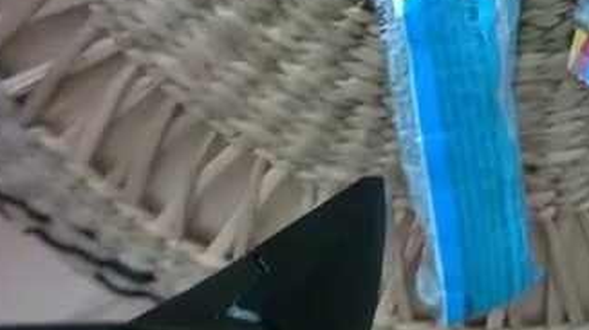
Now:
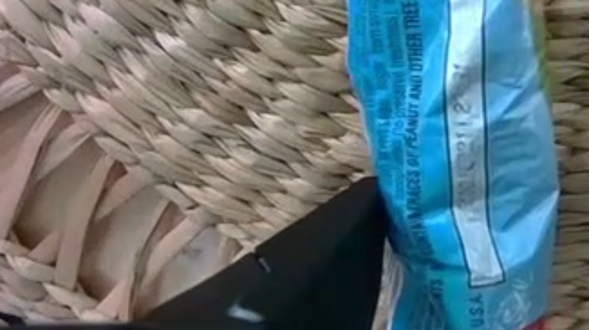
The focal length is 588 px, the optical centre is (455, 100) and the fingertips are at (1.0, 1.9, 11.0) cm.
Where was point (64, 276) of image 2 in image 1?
[130, 195]
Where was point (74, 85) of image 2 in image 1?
[150, 45]
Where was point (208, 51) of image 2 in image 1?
[253, 18]
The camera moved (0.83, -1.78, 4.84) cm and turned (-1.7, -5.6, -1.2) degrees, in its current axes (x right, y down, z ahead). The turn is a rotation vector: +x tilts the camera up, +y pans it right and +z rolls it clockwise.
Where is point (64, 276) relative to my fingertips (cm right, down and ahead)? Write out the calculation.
Match in image 1: (130, 195)
Lens distortion: small
With the camera's turn undone = (130, 195) rotated by (1.7, 5.6, 1.2) degrees = (201, 167)
Shift in x = 201 - 64 = 137 px
Pixels from centre = 201 - 455 = -254 px
Depth = (focal length × move right - pixels from centre × move ahead) / shift = (588 × 0.83 - (-254) × 4.84) / 137 = (488.04 - (-1229.36)) / 137 = 1717.4 / 137 = 12.5 cm
Right of the camera = (x - centre x) × depth / focal length = (64 - 455) × 12.5 / 588 = -8.3 cm
Down from the camera = (y - centre y) × depth / focal length = (276 - 100) × 12.5 / 588 = 3.7 cm
Offset = (right, down, depth) - fingertips = (-8.3, 3.7, 12.5) - (1.0, 1.9, 11.0) = (-9.3, 1.8, 1.5) cm
Is that point where the fingertips would close? no
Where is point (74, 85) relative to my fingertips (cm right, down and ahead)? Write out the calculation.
Match in image 1: (150, 45)
Lens distortion: small
With the camera's turn undone = (150, 45) rotated by (1.7, 5.6, 1.2) degrees = (220, 25)
Shift in x = 220 - 74 = 146 px
Pixels from centre = 220 - 455 = -235 px
Depth = (focal length × move right - pixels from centre × move ahead) / shift = (588 × 0.83 - (-235) × 4.84) / 146 = (488.04 - (-1137.4)) / 146 = 1625.44 / 146 = 11.1 cm
Right of the camera = (x - centre x) × depth / focal length = (74 - 455) × 11.1 / 588 = -7.2 cm
Down from the camera = (y - centre y) × depth / focal length = (85 - 100) × 11.1 / 588 = -0.3 cm
Offset = (right, down, depth) - fingertips = (-7.2, -0.3, 11.1) - (1.0, 1.9, 11.0) = (-8.2, -2.2, 0.1) cm
Is that point where the fingertips would close? no
